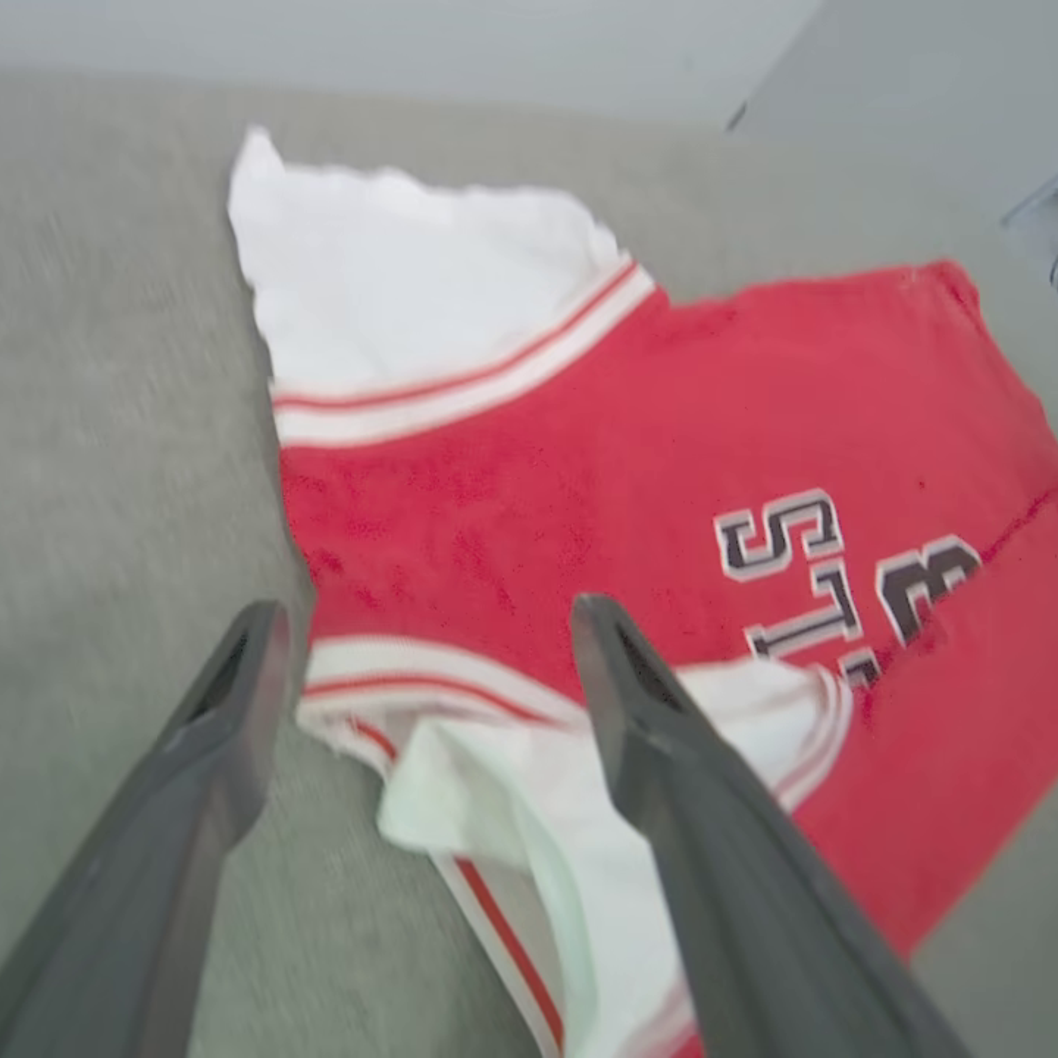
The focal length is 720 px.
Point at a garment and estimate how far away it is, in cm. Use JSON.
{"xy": [763, 460], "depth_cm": 28.7}
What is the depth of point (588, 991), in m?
0.158
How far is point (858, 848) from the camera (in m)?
0.224
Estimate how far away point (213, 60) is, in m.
0.429
